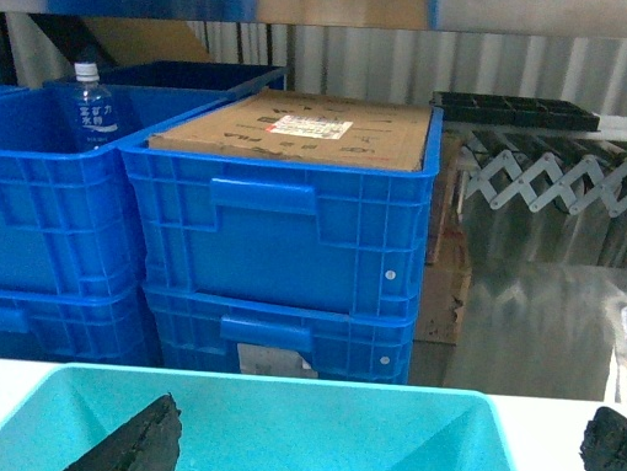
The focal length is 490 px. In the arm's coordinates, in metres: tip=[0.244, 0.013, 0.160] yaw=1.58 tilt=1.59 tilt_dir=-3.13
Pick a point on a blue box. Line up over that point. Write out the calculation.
Blue box: at (428, 405)
Going straight down, the gripper lands: below the image
Gap right in the image: about 0.057 m
Gap up in the image: about 0.197 m
Image right, in the arm's axes = (cos(yaw), sin(yaw)) = (cos(1.58), sin(1.58)) = (-0.009, 1.000)
Image up, in the arm's axes = (-sin(yaw), cos(yaw)) = (-1.000, -0.009)
Move = gap right * image right + gap up * image up = 0.057 * (-0.009, 1.000) + 0.197 * (-1.000, -0.009) = (-0.198, 0.055) m
Goal = tip + move = (0.244, 0.013) + (-0.198, 0.055) = (0.046, 0.068) m
Length of the move = sqrt((-0.198)^2 + 0.055^2) = 0.205 m
Lined up before moving (within 0.02 m)? 0.205 >= 0.02, so no
